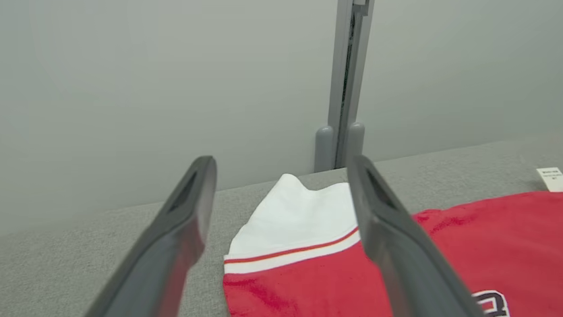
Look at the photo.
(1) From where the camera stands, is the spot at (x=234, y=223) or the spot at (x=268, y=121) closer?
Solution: the spot at (x=234, y=223)
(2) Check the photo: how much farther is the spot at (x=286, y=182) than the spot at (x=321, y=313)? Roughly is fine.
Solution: 5in
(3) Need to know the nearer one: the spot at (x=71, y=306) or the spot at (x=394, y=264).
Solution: the spot at (x=394, y=264)
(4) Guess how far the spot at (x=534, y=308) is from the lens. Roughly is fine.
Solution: 9in
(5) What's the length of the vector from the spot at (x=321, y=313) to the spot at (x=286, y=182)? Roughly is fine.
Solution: 6in
